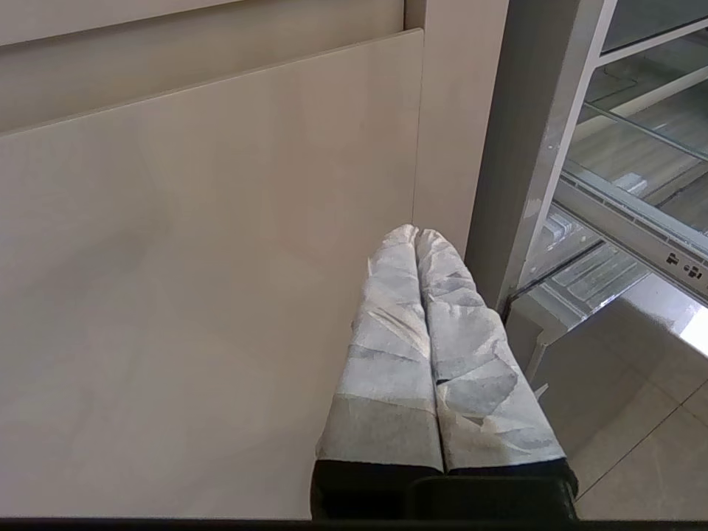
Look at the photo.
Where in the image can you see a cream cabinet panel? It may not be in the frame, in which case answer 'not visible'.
[158, 259]
